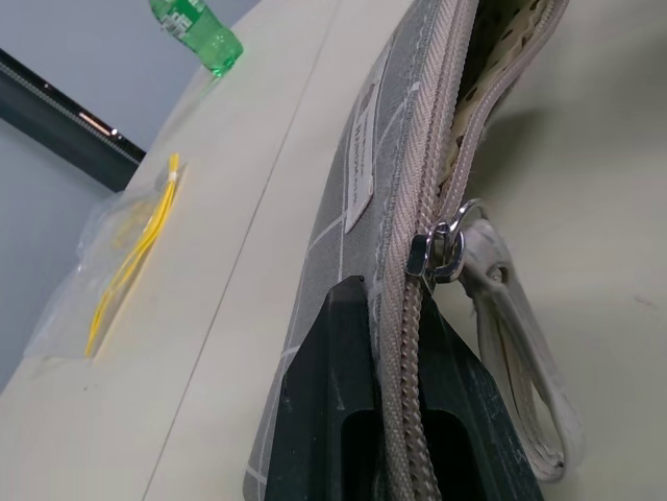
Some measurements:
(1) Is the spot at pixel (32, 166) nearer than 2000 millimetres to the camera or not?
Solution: Yes.
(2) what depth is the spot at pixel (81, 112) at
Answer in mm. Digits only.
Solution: 786
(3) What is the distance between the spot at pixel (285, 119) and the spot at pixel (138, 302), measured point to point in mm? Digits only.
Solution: 197
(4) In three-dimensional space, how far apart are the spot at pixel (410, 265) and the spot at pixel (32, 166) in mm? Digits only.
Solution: 967
